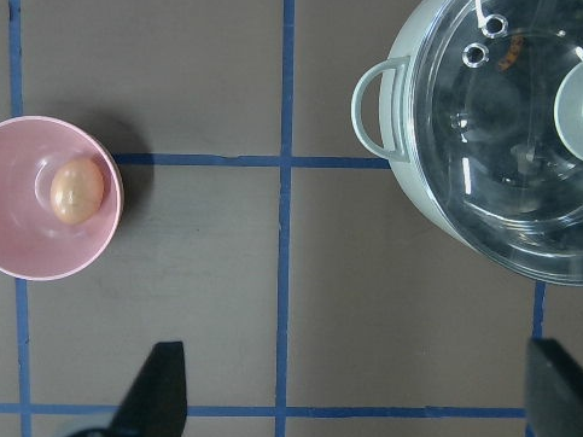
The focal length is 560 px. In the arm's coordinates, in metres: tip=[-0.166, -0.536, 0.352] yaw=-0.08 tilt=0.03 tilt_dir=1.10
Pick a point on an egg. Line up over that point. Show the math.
Egg: pixel (77, 191)
Where the gripper would land: (318, 187)
Offset right in the image: about -0.203 m
Offset up in the image: about 0.004 m
Image right, in the arm's axes = (cos(yaw), sin(yaw)) = (cos(-0.08), sin(-0.08)) = (0.997, -0.080)
Image up, in the arm's axes = (-sin(yaw), cos(yaw)) = (0.080, 0.997)
Move = offset right * image right + offset up * image up = -0.203 * (0.997, -0.080) + 0.004 * (0.080, 0.997) = (-0.202, 0.020) m
New position = tip + move = (-0.166, -0.536) + (-0.202, 0.020) = (-0.368, -0.516) m
Distance to move = sqrt((-0.202)^2 + 0.020^2) = 0.203 m
Already lined up (within 0.02 m)? 0.203 >= 0.02, so no
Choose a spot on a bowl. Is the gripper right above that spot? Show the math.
Bowl: pixel (5, 231)
Where the gripper would land: (318, 187)
Offset right in the image: about -0.268 m
Offset up in the image: about -0.031 m
Image right, in the arm's axes = (cos(yaw), sin(yaw)) = (cos(-0.08), sin(-0.08)) = (0.997, -0.080)
Image up, in the arm's axes = (-sin(yaw), cos(yaw)) = (0.080, 0.997)
Move = offset right * image right + offset up * image up = -0.268 * (0.997, -0.080) + (-0.031) * (0.080, 0.997) = (-0.270, -0.009) m
New position = tip + move = (-0.166, -0.536) + (-0.270, -0.009) = (-0.436, -0.545) m
Distance to move = sqrt((-0.270)^2 + (-0.009)^2) = 0.270 m
Lined up (within 0.02 m)? 0.270 >= 0.02, so no
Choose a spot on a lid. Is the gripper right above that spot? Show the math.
Lid: pixel (523, 140)
Where the gripper would land: (318, 187)
Offset right in the image: about 0.168 m
Offset up in the image: about 0.045 m
Image right, in the arm's axes = (cos(yaw), sin(yaw)) = (cos(-0.08), sin(-0.08)) = (0.997, -0.080)
Image up, in the arm's axes = (-sin(yaw), cos(yaw)) = (0.080, 0.997)
Move = offset right * image right + offset up * image up = 0.168 * (0.997, -0.080) + 0.045 * (0.080, 0.997) = (0.171, 0.031) m
New position = tip + move = (-0.166, -0.536) + (0.171, 0.031) = (0.005, -0.505) m
Distance to move = sqrt(0.171^2 + 0.031^2) = 0.174 m
Lined up (within 0.02 m)? 0.174 >= 0.02, so no
